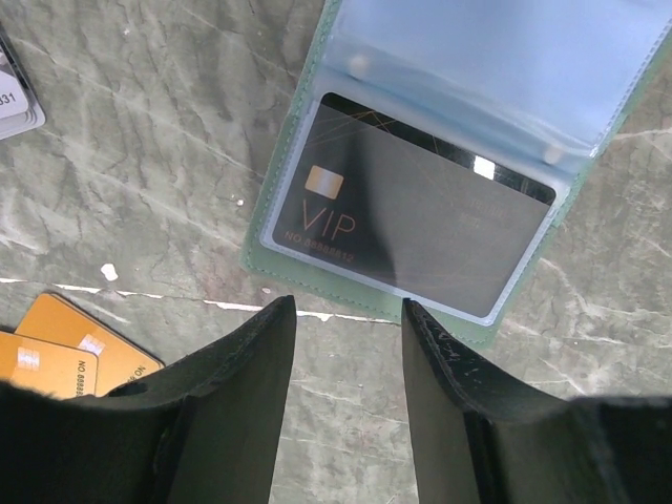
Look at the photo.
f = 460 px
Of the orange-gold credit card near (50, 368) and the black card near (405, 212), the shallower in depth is the black card.
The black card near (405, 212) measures 5.4 centimeters across.
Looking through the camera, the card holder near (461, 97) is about 14.4 centimeters away.
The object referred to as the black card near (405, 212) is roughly 8.4 centimeters long.
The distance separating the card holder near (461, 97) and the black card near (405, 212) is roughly 4.1 centimeters.
